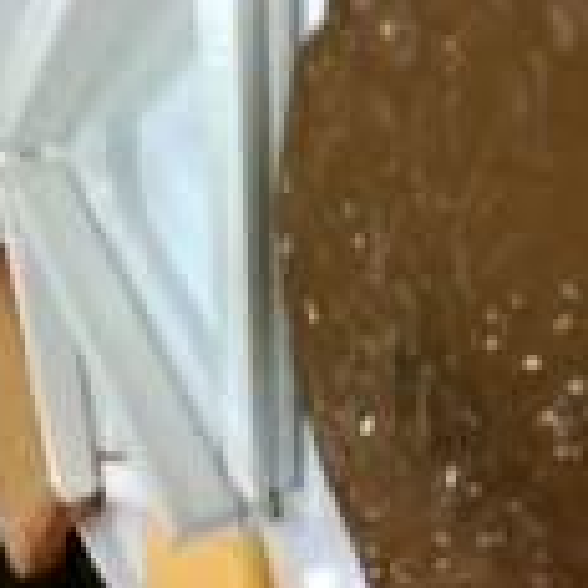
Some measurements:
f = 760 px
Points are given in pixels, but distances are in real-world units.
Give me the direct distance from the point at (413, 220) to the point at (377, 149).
0.8 cm.
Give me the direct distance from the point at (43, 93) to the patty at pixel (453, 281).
9.1 cm.
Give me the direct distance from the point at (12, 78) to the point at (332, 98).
7.6 cm.
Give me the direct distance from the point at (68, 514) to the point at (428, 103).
20.0 cm.
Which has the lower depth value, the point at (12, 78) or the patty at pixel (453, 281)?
The patty at pixel (453, 281).
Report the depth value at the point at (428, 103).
6.4 cm.
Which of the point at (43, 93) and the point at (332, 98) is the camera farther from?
The point at (43, 93).
